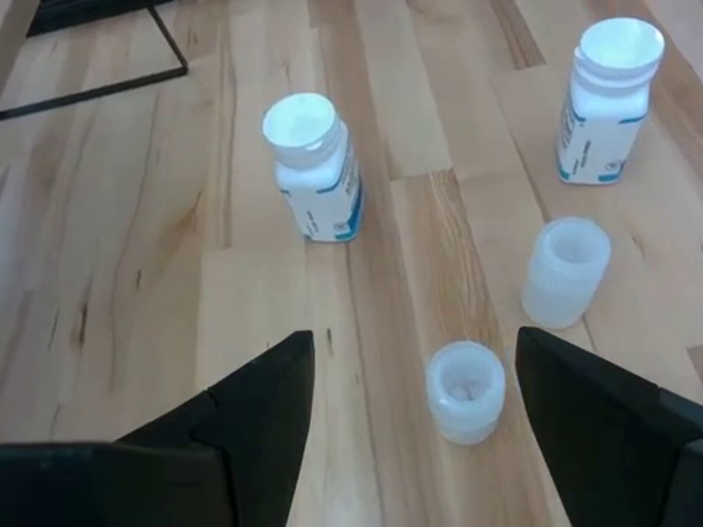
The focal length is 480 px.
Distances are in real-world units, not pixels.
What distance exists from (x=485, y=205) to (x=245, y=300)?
161 mm

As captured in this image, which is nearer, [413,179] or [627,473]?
[627,473]

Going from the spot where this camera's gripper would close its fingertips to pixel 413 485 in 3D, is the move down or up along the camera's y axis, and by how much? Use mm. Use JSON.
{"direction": "down", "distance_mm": 86}

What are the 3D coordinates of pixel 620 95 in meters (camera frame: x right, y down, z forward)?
(0.135, -0.084, 0.232)

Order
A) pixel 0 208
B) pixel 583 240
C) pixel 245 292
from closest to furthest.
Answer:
pixel 583 240
pixel 245 292
pixel 0 208

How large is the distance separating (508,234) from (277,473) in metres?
0.235

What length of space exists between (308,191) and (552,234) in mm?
127

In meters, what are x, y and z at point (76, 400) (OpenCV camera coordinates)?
(-0.162, 0.081, 0.285)

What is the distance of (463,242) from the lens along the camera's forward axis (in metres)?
0.285

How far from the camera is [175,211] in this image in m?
0.345

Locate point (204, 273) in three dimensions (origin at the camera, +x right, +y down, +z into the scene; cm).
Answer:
(-9.5, 0.6, 31.2)

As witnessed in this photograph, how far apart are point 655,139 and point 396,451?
25.1 cm

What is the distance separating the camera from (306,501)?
0.756 feet

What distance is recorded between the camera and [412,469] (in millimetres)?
228

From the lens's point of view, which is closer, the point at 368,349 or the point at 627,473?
the point at 627,473

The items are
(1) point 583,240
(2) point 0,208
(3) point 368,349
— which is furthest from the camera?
(2) point 0,208

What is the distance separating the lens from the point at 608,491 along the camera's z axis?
0.229 feet

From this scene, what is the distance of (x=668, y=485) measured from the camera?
5.7 centimetres

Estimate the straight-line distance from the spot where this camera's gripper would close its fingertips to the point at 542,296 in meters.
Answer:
0.141

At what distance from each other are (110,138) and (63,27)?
20.9 centimetres

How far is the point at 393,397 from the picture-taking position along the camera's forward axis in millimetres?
247

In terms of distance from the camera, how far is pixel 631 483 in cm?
6.4

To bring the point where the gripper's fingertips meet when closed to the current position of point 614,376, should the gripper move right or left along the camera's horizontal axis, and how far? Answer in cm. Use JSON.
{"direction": "right", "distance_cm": 2.9}

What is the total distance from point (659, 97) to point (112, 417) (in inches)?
15.76

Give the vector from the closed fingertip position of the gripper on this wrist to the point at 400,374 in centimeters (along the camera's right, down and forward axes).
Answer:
(1.2, 3.9, 14.4)

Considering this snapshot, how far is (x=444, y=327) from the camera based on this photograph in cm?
26.1

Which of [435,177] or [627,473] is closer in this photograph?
[627,473]
